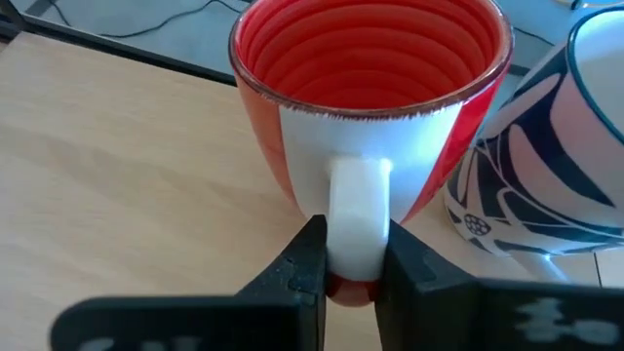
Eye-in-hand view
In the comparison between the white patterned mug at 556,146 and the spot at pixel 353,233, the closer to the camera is the spot at pixel 353,233.
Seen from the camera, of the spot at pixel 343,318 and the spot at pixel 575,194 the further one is the spot at pixel 343,318.
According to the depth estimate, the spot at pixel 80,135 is 0.190m from the camera.
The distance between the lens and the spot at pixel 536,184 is 0.121m.
